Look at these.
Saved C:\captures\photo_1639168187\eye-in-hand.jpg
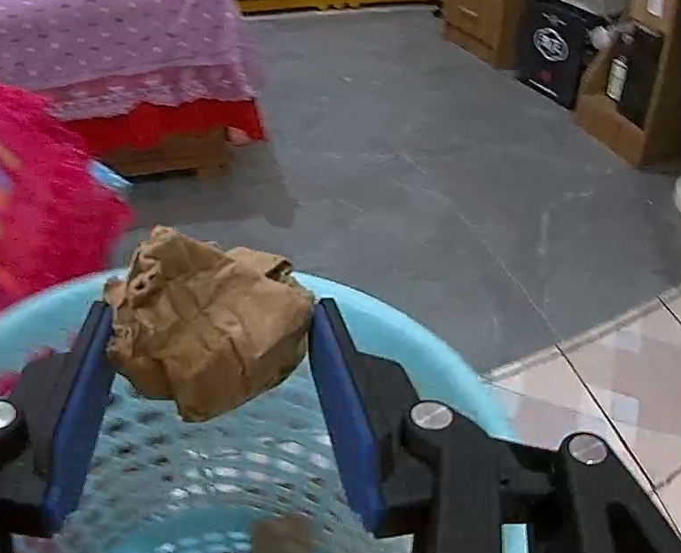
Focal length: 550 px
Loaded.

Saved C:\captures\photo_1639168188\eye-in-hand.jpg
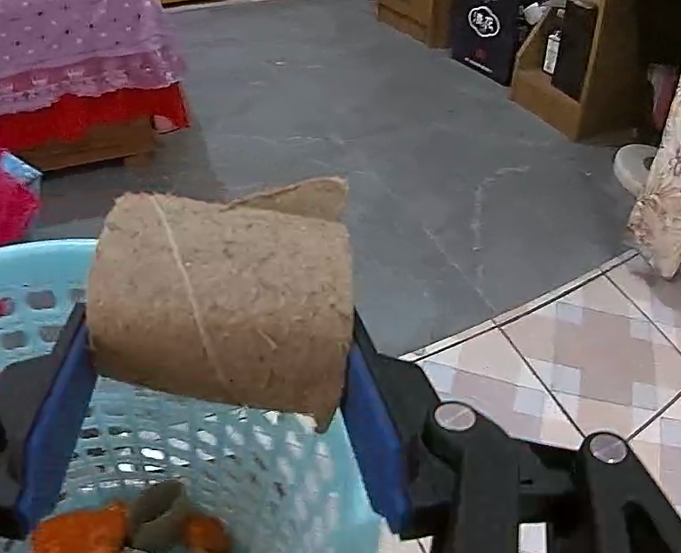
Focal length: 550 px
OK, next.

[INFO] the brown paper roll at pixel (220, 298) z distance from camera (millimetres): 108
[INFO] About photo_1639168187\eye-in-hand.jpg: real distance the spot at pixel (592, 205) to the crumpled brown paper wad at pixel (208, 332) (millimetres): 1306
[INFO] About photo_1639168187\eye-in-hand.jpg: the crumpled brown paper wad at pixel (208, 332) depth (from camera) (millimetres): 111
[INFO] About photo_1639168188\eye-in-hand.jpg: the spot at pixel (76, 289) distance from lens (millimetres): 259
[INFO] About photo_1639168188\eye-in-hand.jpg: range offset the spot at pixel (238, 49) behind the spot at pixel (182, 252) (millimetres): 1668
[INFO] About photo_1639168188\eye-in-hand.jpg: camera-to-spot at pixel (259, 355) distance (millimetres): 108
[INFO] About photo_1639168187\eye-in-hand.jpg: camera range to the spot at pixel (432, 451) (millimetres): 79
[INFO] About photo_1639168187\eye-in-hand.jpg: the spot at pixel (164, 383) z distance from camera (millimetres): 110
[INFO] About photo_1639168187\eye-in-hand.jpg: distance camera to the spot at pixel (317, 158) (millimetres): 1340
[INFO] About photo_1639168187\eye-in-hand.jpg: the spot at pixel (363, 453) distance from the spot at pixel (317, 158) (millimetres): 1301
